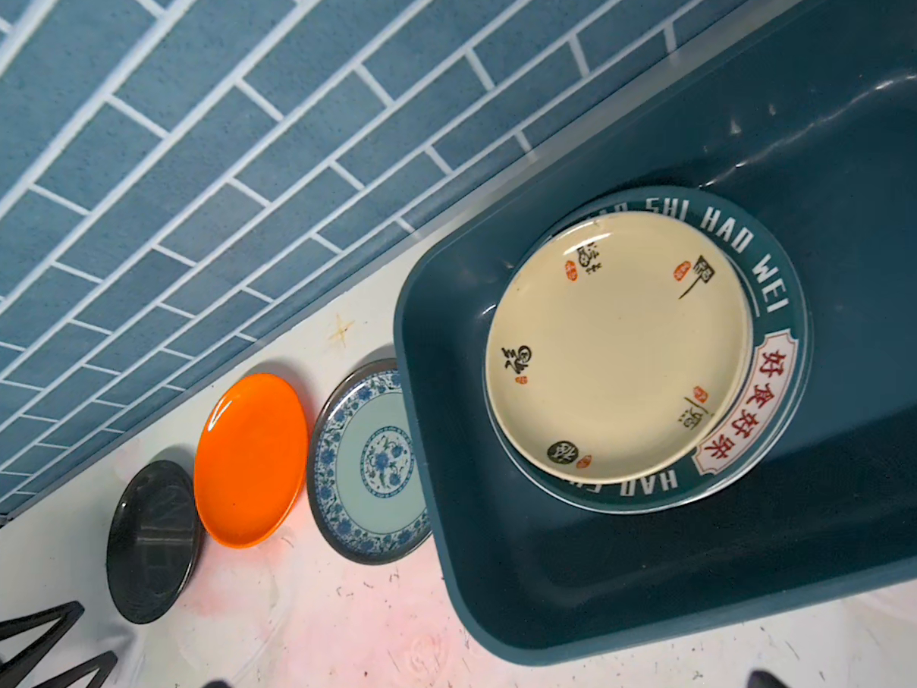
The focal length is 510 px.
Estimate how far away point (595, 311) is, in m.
0.318
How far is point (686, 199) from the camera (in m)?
0.294
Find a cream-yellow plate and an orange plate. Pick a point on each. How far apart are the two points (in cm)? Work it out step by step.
Cream-yellow plate: pixel (622, 318), depth ≈ 30.8 cm
Orange plate: pixel (252, 438), depth ≈ 49.1 cm
Offset across the image ≈ 31.3 cm
Depth offset = 49.1 - 30.8 = 18.3 cm
Distance = √(offset across the image² + depth offset²) = √(31.3² + 18.3²) = 36.3 cm
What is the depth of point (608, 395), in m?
0.302
